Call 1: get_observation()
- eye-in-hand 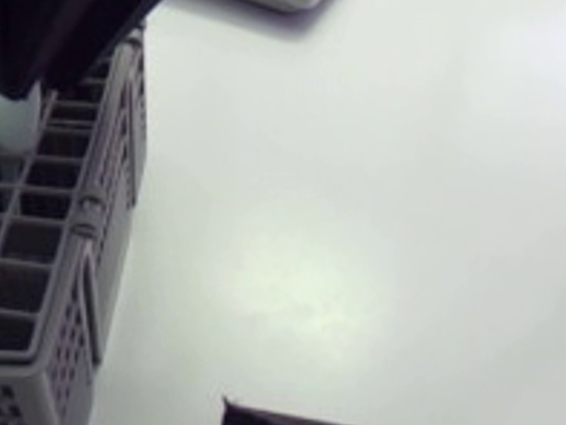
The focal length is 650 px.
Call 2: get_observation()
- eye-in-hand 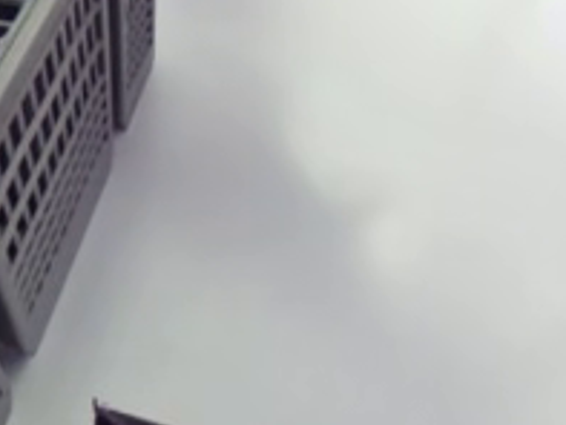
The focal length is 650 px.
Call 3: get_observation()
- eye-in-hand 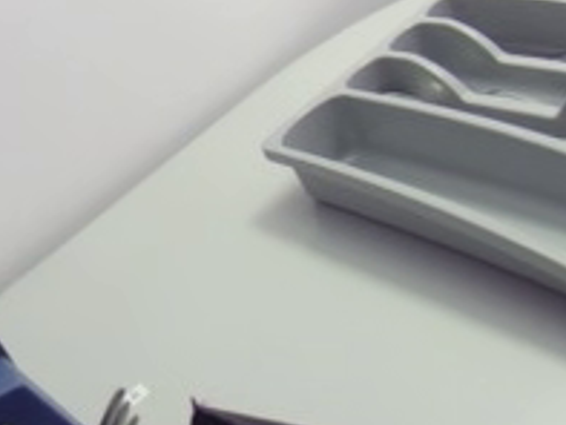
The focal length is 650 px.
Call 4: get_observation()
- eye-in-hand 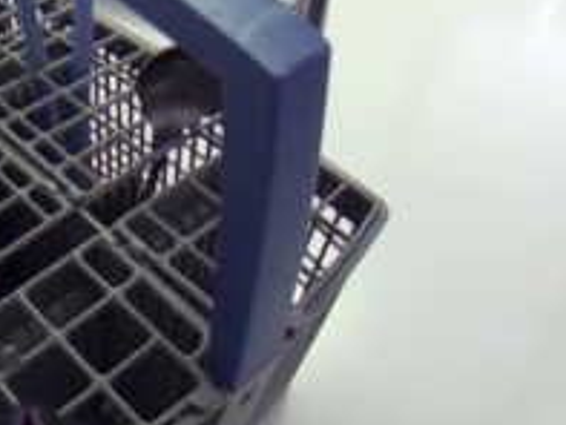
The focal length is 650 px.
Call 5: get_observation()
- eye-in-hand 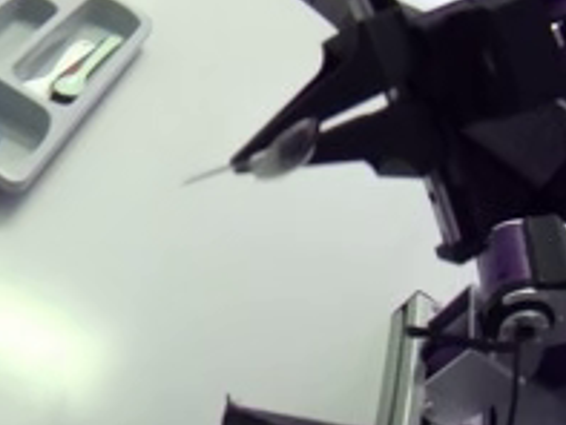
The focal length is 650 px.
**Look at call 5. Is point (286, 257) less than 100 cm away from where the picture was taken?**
yes

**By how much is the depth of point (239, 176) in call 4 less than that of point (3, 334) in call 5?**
24.6 cm

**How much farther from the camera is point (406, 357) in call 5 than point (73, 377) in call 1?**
28.7 cm

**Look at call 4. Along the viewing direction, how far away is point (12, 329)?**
about 16.1 cm

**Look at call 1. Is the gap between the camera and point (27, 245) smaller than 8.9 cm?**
no

